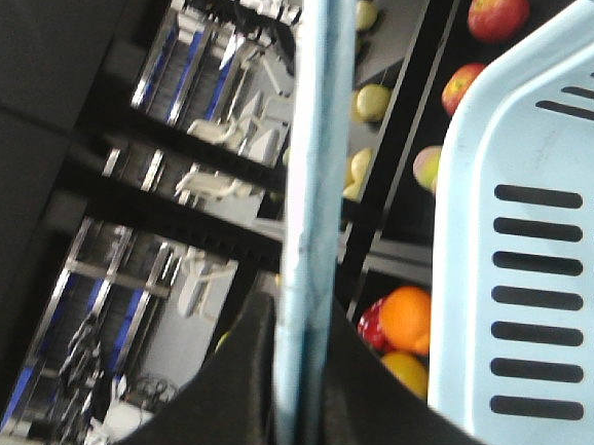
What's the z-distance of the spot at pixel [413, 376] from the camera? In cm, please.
I'd estimate 72.1 centimeters.
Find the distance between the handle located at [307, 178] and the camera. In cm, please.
Its depth is about 8.2 centimeters.
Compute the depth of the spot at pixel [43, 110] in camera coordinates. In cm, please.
The camera is 39.0 centimeters from the spot at pixel [43, 110].
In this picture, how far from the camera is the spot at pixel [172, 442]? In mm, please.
63 millimeters.
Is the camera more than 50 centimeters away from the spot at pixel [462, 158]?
no
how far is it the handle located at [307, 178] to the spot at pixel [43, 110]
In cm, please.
I get 37.4 centimeters.
